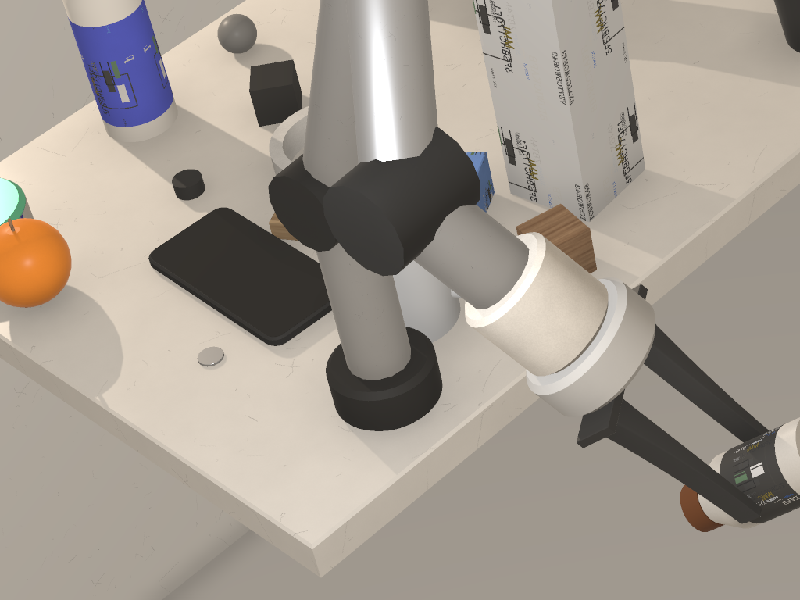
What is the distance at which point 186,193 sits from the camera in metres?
1.705

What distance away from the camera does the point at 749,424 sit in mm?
1268

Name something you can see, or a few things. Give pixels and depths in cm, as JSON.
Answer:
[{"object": "coin", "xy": [210, 356], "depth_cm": 156.4}, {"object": "bottle", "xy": [754, 476], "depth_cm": 124.1}]

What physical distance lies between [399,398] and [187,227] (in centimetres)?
28.9

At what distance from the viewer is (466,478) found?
270.5 centimetres

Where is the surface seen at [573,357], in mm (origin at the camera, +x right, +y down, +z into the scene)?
(90, 30, 1183)

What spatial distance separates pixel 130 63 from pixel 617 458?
3.655 feet

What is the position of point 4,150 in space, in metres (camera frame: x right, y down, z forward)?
(-0.388, -0.147, 2.239)

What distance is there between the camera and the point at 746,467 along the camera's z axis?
124.6cm

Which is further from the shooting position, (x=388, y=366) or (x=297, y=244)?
(x=297, y=244)

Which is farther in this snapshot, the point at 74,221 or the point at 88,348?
the point at 74,221

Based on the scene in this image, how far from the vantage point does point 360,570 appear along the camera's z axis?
2.623 meters

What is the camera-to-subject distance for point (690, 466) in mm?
1220

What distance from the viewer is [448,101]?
5.720 feet

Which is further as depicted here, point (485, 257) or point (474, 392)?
point (474, 392)

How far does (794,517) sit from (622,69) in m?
1.108

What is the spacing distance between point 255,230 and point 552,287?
51.7 cm

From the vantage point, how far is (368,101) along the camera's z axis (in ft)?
3.778
